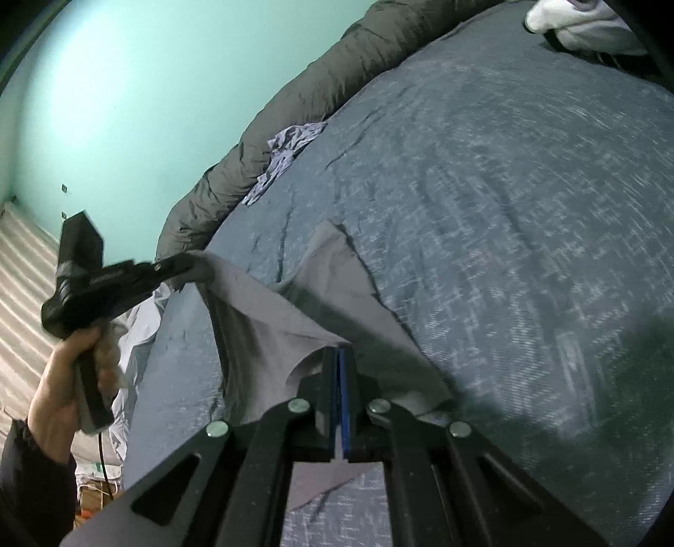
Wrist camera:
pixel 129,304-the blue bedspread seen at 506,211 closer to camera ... The blue bedspread seen at 506,211.
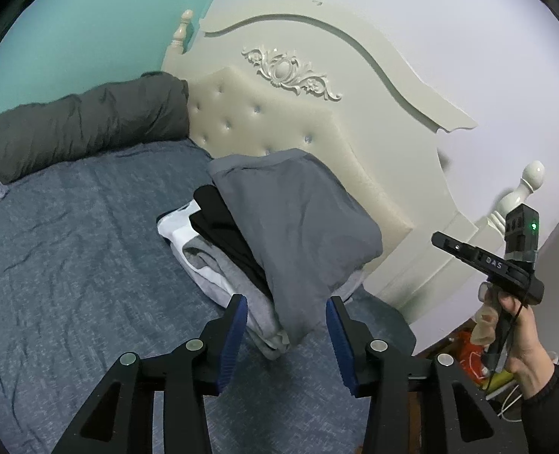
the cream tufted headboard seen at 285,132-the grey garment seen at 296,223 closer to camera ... The grey garment.
